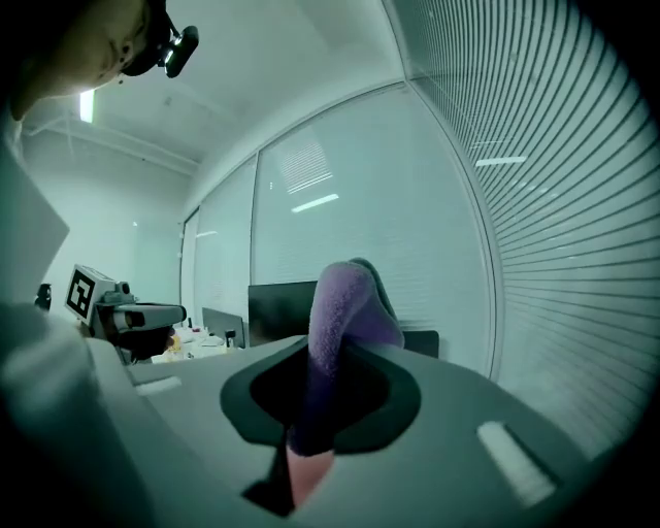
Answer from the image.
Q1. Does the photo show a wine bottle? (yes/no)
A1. No

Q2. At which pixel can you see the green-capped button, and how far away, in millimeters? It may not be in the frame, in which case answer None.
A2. None

Q3. What's the depth of the cloth in this frame? Reply in plain English. It may not be in the frame, in which case answer None.
A3. It's about 91 millimetres away.

